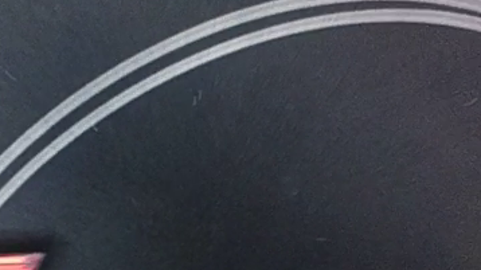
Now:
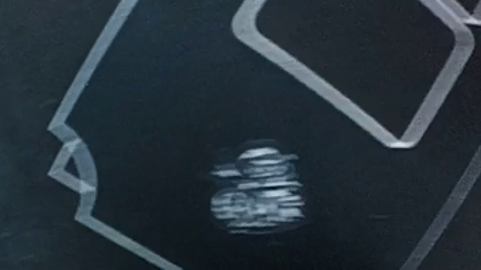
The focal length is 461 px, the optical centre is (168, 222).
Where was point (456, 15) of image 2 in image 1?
out of view
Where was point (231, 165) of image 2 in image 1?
out of view
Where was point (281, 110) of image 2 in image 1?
out of view
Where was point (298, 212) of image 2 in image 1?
out of view
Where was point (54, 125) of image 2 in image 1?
out of view
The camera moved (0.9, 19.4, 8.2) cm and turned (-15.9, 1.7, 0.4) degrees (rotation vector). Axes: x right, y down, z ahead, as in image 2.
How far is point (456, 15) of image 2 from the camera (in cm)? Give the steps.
Match in image 1: out of view, so can't triangulate
Depth by eye ≈ 8.3 cm
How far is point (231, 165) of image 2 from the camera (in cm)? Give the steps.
Match in image 1: out of view, so can't triangulate
Depth by eye ≈ 9.4 cm
